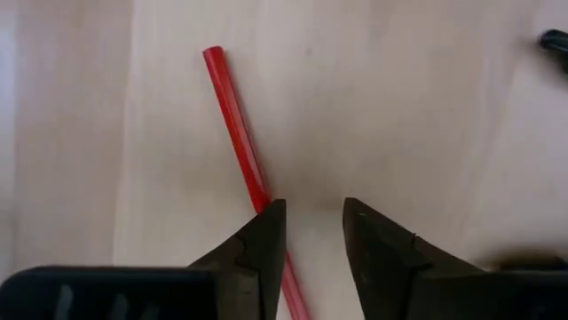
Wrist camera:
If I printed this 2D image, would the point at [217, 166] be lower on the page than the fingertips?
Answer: no
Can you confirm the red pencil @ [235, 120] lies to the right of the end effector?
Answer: no
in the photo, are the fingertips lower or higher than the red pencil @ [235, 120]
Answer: lower
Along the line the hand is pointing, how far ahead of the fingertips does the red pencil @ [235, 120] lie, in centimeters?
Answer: 1.1 cm
